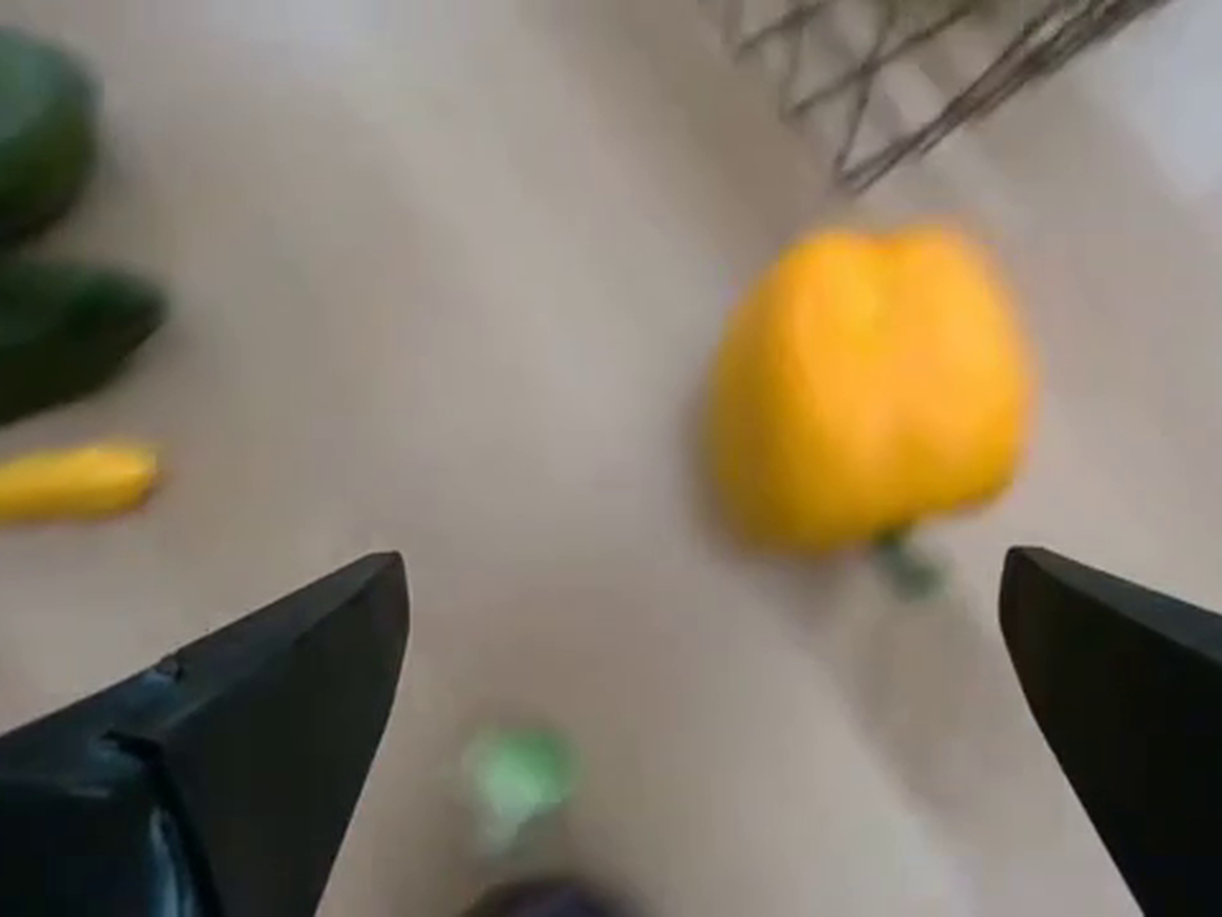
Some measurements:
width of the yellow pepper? 0.079 m
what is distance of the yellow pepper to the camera 0.184 m
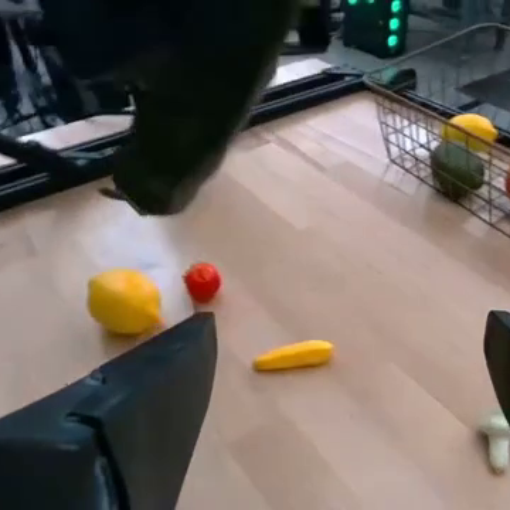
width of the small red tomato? 0.036 m
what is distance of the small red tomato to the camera 0.426 m
